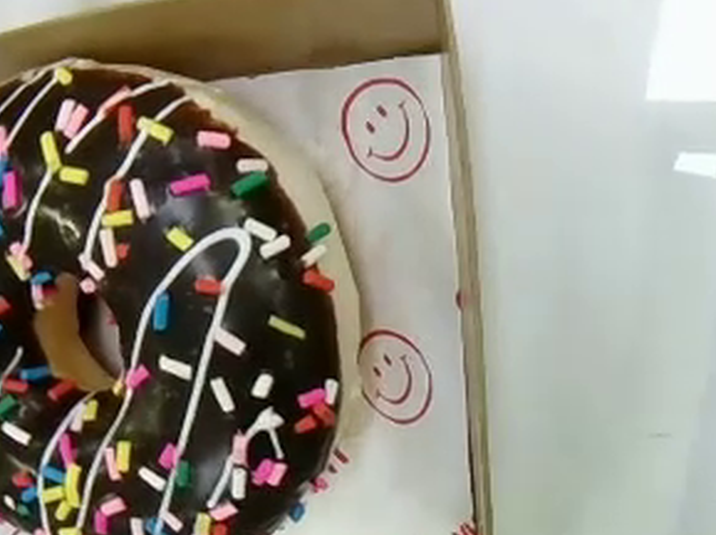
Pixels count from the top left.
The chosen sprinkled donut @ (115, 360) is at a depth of 154 millimeters.
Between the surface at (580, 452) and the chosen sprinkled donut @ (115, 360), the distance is 84 millimeters.
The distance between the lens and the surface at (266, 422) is 141 millimeters.
